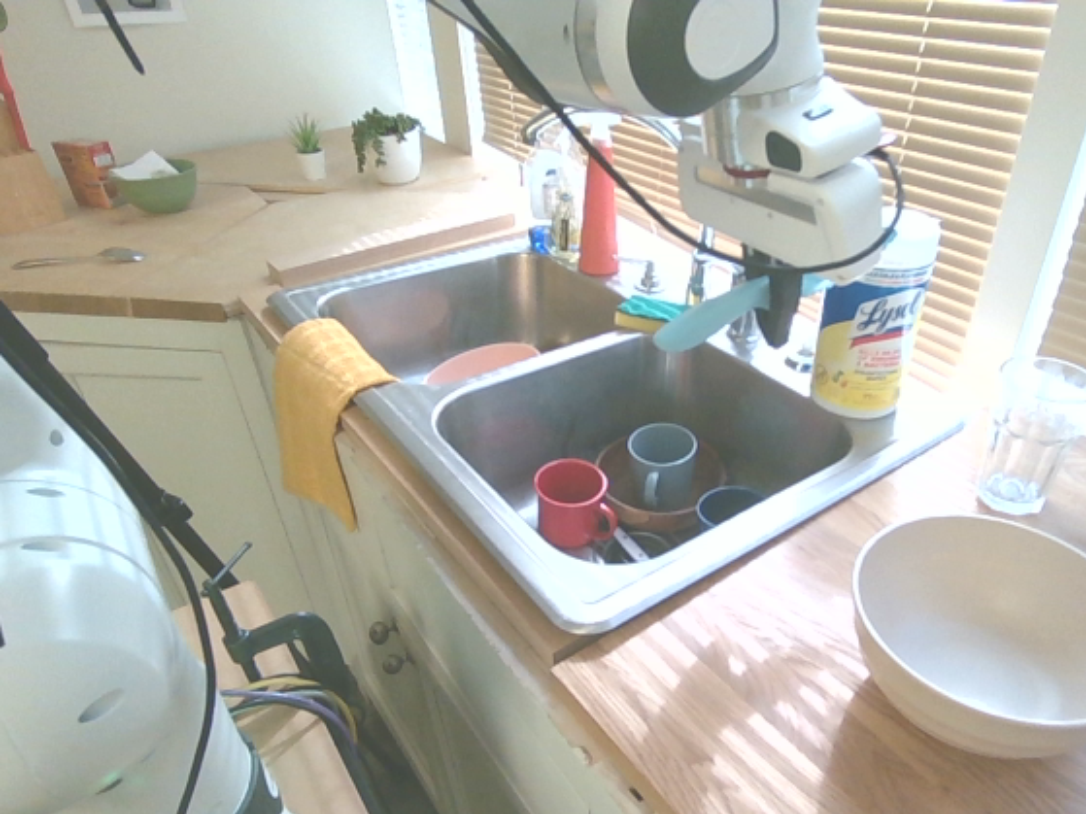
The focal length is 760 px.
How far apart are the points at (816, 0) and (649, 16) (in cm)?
13.4
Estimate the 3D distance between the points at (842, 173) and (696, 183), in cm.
16.3
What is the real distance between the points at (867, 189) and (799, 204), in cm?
5.2
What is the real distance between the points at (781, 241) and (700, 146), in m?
0.106
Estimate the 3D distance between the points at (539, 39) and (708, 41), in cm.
11.6
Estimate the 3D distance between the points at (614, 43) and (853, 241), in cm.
19.9
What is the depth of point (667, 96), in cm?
43.0
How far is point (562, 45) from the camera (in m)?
0.456
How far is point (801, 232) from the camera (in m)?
0.545
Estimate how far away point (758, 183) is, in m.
0.563
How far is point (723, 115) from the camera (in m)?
0.514
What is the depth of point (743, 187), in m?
0.581
